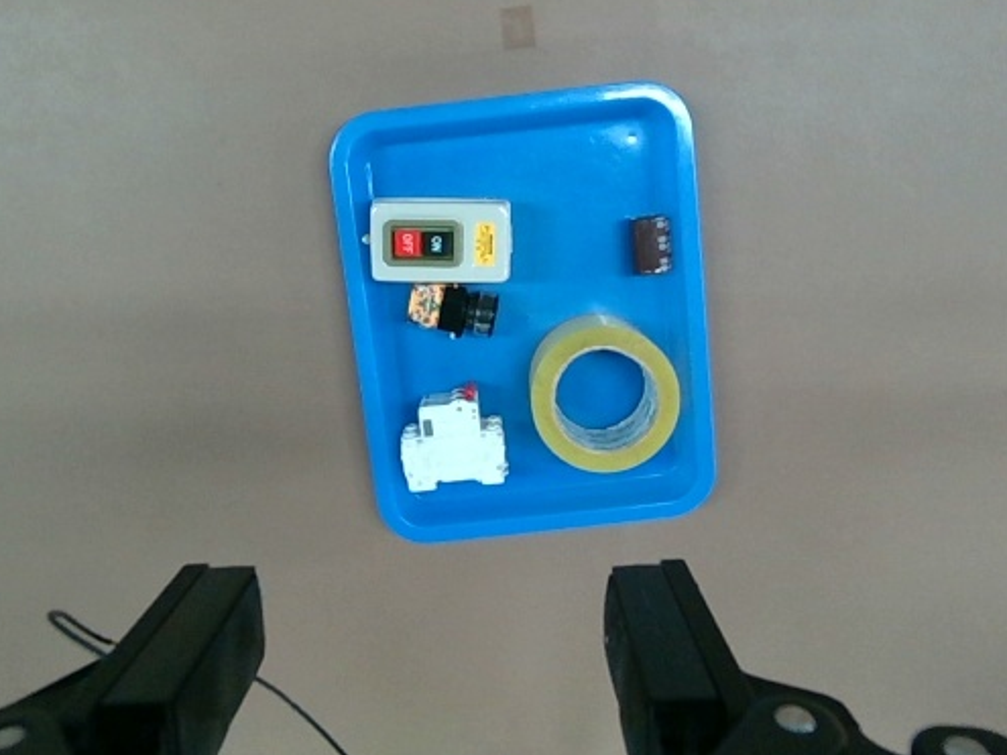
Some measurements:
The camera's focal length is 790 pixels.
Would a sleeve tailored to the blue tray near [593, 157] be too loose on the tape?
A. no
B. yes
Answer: B
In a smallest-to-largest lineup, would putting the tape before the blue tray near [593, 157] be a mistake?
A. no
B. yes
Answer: A
